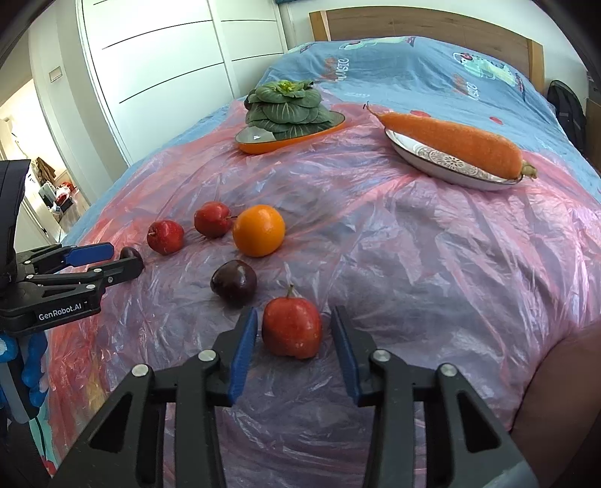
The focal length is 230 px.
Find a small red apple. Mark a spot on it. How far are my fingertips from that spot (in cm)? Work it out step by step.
Where the fingertips would meet: at (296, 315), depth ≈ 12.9 cm
Small red apple: at (292, 327), depth ≈ 10.4 cm
Ahead = object depth - fingertip depth = 10.4 - 12.9 = -2.5 cm
Right of the fingertips ≈ -0.2 cm
Down from the fingertips ≈ -0.1 cm
Total distance = √(ahead² + right² + down²) = √((-2.5)² + (-0.2)² + (-0.1)²) = 2.5 cm
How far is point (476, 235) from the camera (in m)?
0.120
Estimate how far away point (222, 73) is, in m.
0.939
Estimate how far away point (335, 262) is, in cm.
14.1
